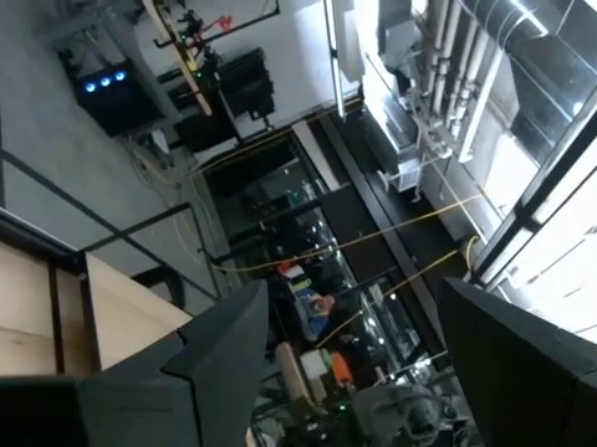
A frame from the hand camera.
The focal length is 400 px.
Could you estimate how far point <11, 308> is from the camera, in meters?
0.398
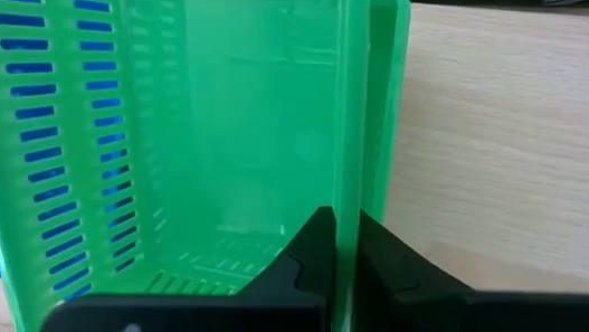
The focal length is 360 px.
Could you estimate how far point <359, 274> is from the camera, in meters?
0.077
